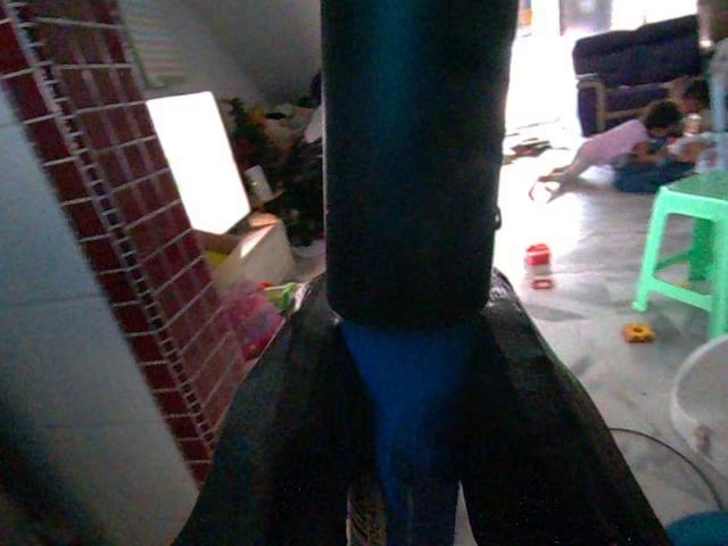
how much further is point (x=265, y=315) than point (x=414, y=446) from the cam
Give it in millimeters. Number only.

1016

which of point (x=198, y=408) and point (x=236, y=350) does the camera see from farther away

point (x=236, y=350)

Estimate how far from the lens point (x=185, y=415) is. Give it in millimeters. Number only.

708

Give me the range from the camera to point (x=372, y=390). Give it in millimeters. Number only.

66

